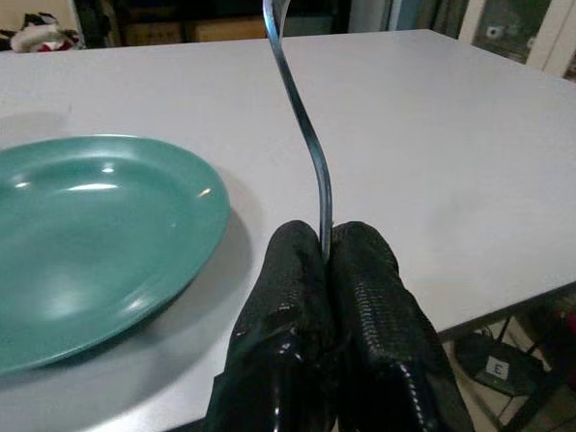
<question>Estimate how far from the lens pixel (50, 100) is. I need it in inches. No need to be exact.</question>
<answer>The camera is separated from pixel (50, 100) by 19 inches.</answer>
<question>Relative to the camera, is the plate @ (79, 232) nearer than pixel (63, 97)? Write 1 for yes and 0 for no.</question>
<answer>1</answer>
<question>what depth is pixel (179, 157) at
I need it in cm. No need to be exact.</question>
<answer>In this image, the depth of pixel (179, 157) is roughly 32 centimetres.</answer>
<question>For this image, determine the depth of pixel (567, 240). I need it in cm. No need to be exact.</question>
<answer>From the viewpoint of this photo, pixel (567, 240) is 31 centimetres away.</answer>
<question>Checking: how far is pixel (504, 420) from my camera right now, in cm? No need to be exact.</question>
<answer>The z-distance from the camera to pixel (504, 420) is 86 centimetres.</answer>
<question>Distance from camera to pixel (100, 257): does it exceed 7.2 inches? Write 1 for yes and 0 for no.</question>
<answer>1</answer>
